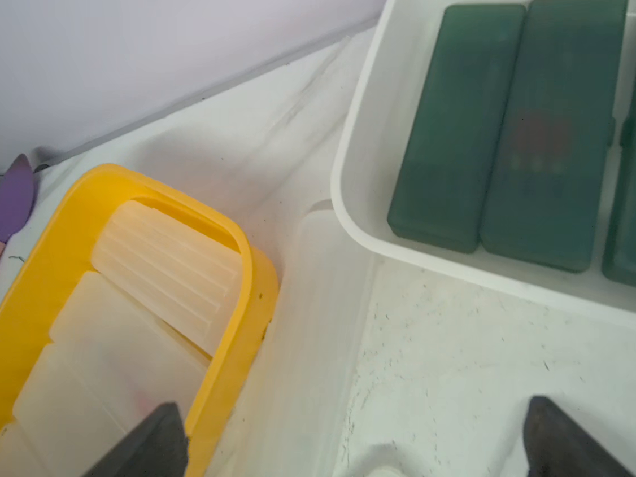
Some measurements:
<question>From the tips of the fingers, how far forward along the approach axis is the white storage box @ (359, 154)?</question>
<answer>20.9 cm</answer>
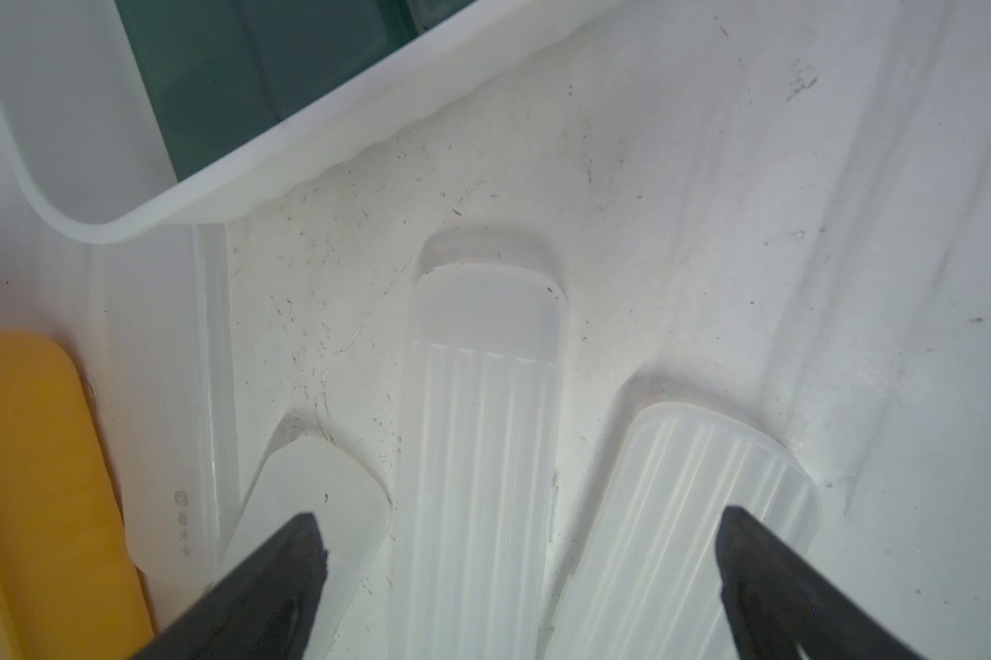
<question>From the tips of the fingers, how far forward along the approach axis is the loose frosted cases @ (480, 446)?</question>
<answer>9.5 cm</answer>
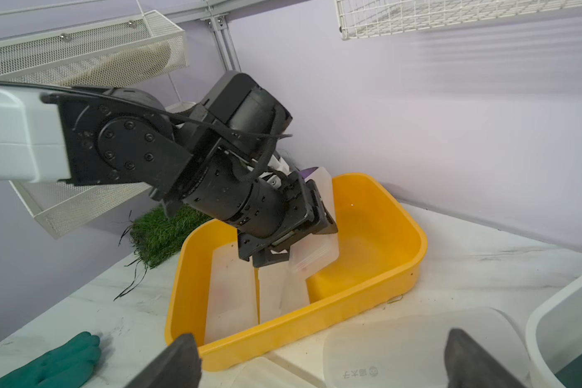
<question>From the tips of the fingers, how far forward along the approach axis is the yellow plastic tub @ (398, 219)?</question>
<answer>31.0 cm</answer>
